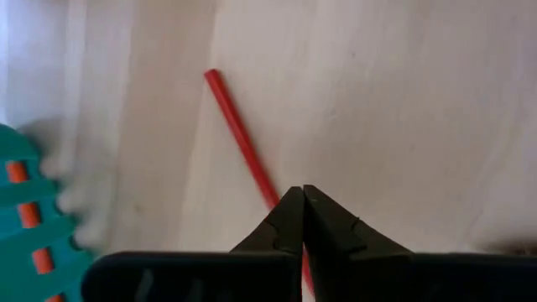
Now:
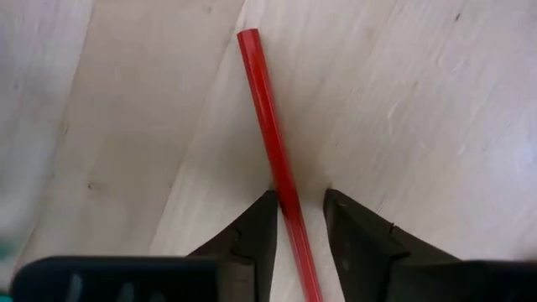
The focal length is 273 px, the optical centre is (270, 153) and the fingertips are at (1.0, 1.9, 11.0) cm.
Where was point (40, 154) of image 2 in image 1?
[110, 191]
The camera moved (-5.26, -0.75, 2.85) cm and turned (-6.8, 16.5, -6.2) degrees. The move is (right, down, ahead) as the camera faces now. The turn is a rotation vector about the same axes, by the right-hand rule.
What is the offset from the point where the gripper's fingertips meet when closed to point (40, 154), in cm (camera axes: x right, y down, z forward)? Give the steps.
Match in image 1: (110, 191)
Lens distortion: small
Corrected for the turn = (110, 191) rotated by (6.8, -16.5, 6.2) degrees = (-22, 137)
Disparity in x = -22 - 40 = -62 px
Pixels from centre = -22 - 270 = -292 px
Depth = (focal length * move right - pixels from centre * move ahead) / disparity = (273 * (-5.26) - (-292) * 2.85) / (-62) = (-1435.98 - (-832.2)) / (-62) = -603.78 / (-62) = 9.7 cm
Right of the camera = (x - centre x) * depth / focal length = (40 - 270) * 9.7 / 273 = -8.2 cm
Down from the camera = (y - centre y) * depth / focal length = (154 - 153) * 9.7 / 273 = 0.0 cm
From the fingertips = (right, down, depth) - fingertips = (-8.2, 0.0, 9.7) - (1.0, 1.9, 11.0) = (-9.2, -1.9, -1.3) cm
Between the fingers? no
